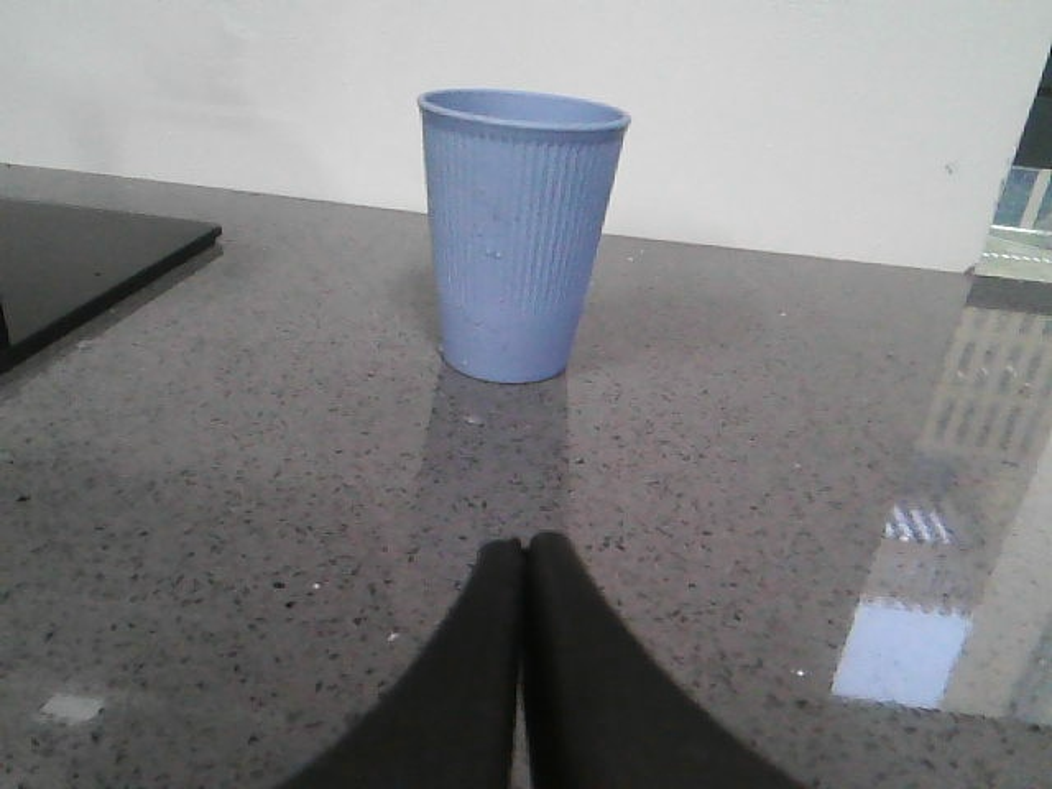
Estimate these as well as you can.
camera depth of the desk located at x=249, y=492: 25 cm
camera depth of the pale blue cup: 29 cm
width across the pale blue cup: 7 cm
object length the pale blue cup: 13 cm
